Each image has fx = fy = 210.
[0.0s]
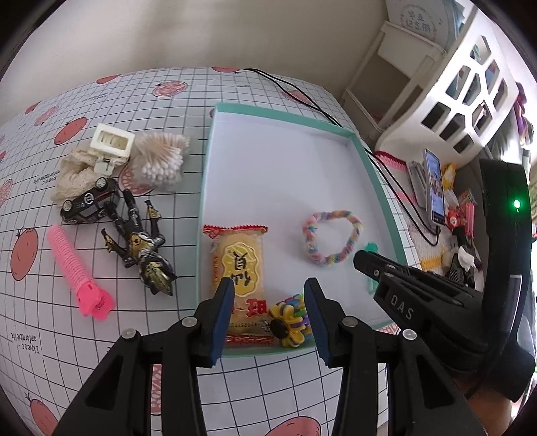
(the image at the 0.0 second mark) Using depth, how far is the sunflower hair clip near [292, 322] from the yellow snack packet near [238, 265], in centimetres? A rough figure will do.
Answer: roughly 6cm
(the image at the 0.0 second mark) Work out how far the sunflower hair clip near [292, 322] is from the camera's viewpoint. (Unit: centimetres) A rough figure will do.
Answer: roughly 14cm
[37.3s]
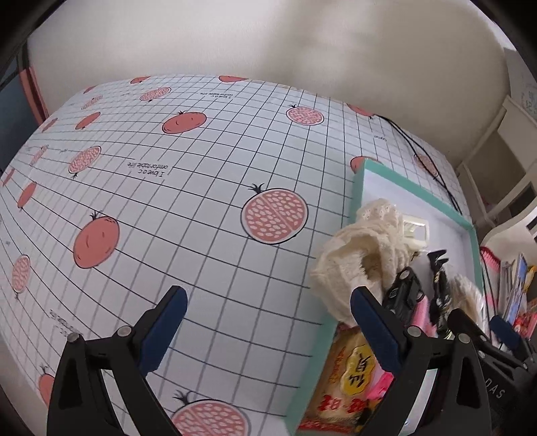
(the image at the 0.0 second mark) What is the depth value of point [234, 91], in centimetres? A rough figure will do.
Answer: roughly 32cm
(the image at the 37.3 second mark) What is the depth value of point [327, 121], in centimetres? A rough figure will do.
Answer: roughly 31cm
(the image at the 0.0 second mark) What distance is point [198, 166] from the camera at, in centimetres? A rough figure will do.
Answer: roughly 22cm
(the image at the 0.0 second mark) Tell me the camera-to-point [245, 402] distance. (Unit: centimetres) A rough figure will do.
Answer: roughly 13cm
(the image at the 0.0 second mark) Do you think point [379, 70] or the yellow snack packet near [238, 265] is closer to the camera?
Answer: the yellow snack packet near [238, 265]
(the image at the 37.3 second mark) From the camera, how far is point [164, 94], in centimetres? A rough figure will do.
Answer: roughly 32cm
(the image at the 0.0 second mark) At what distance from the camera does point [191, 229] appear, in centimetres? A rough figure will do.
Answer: roughly 19cm
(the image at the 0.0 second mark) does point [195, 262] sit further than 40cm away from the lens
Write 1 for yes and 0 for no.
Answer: 0
